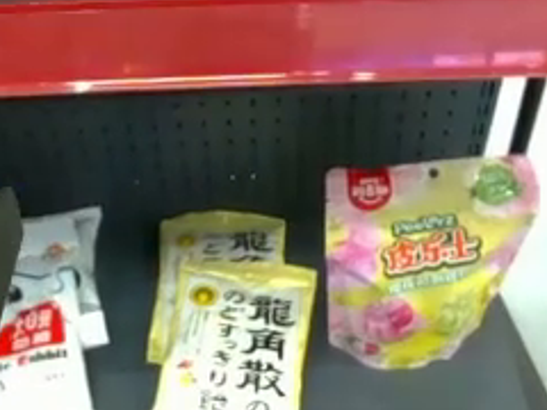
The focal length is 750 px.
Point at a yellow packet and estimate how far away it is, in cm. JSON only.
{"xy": [249, 345], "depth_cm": 67.7}
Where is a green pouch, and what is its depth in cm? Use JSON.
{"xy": [434, 265], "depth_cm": 62.3}
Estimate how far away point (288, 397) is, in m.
0.647
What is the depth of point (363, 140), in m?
0.773
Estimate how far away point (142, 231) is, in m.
0.827
